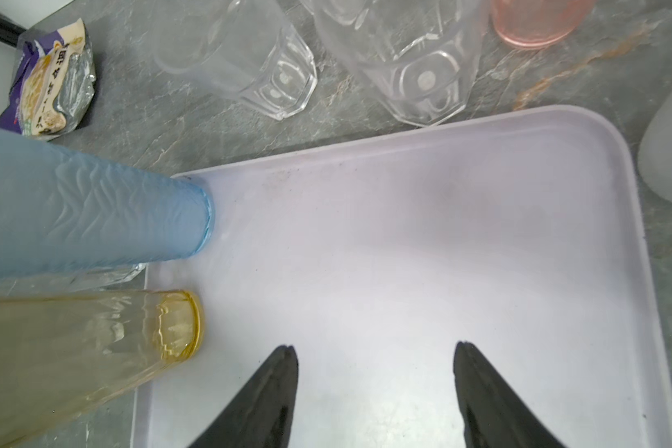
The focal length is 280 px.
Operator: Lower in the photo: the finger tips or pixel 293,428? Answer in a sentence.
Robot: Pixel 293,428 is lower in the photo.
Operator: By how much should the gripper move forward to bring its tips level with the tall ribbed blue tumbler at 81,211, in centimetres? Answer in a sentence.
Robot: The gripper's remaining advance to be level with the tall ribbed blue tumbler at 81,211 is 8.3cm.
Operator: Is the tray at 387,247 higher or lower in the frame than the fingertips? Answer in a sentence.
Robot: In the frame, the tray at 387,247 appears higher than the fingertips.
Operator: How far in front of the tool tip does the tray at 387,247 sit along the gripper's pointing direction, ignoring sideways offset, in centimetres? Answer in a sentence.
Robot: Projected onto the approach axis, the distance from the fingertips to the tray at 387,247 comes to 9.9cm.
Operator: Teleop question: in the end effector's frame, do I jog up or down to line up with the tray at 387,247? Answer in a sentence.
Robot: For pointing at the tray at 387,247, the required vertical shift in the gripper frame is down.
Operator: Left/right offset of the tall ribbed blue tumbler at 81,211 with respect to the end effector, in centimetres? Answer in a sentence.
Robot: The left/right displacement of the tall ribbed blue tumbler at 81,211 relative to the tool tip is 18.0cm to the left.
